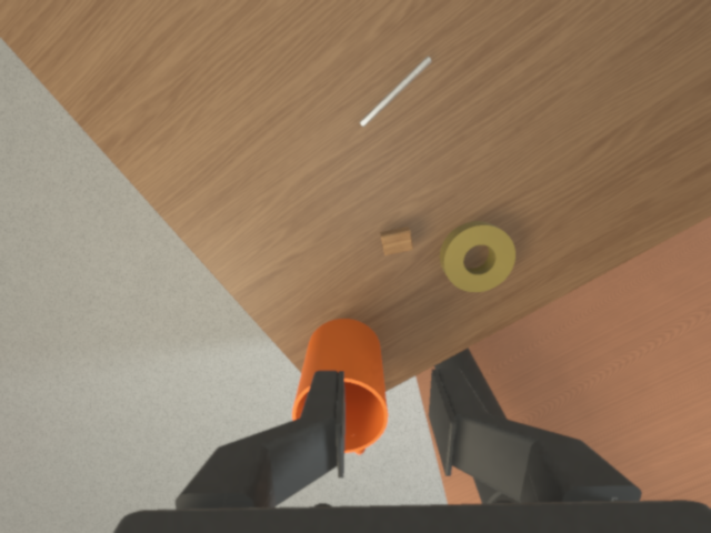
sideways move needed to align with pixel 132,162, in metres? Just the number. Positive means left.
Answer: 0.223
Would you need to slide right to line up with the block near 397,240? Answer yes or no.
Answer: yes
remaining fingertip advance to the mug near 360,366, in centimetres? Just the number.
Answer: 16.0
